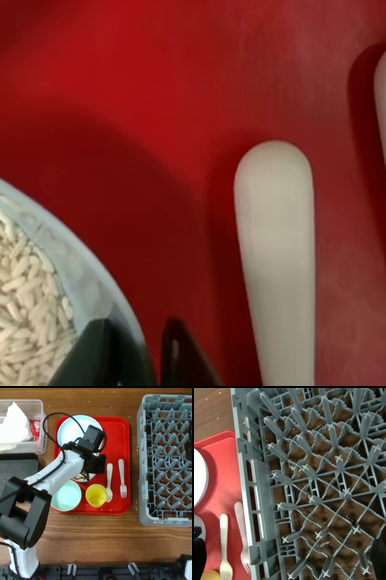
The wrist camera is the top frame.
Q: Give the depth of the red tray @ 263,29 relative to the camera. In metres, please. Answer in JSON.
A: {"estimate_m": 0.130}
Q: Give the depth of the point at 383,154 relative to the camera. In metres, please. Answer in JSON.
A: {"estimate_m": 0.148}
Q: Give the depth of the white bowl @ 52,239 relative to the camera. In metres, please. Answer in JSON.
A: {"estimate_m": 0.115}
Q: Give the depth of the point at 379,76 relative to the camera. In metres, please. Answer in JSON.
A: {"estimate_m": 0.138}
